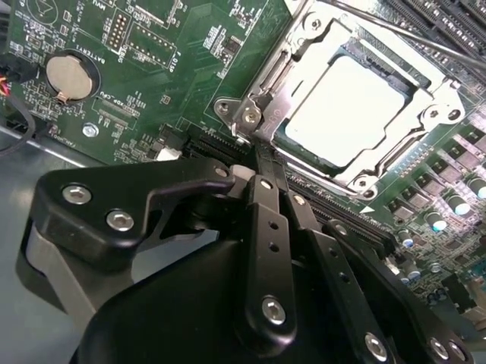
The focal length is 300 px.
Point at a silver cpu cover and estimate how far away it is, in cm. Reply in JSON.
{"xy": [358, 119], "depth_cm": 13.7}
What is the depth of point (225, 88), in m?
0.14
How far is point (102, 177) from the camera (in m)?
0.08
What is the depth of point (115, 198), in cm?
7.5
